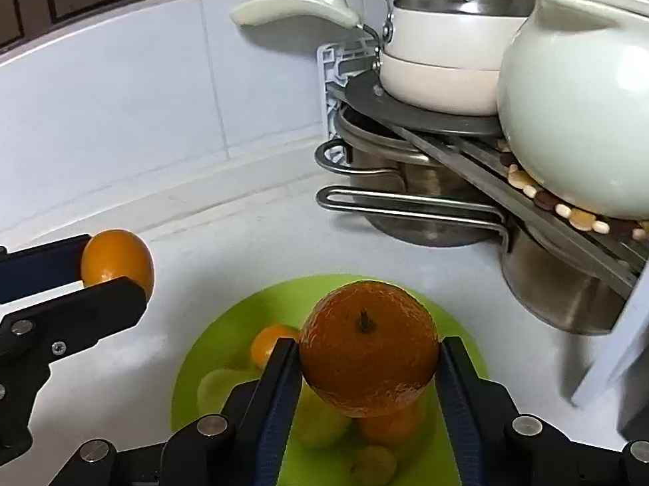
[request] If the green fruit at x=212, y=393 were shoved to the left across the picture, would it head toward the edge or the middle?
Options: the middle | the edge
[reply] the edge
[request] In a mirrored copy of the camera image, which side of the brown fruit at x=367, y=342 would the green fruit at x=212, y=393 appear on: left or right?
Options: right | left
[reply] right
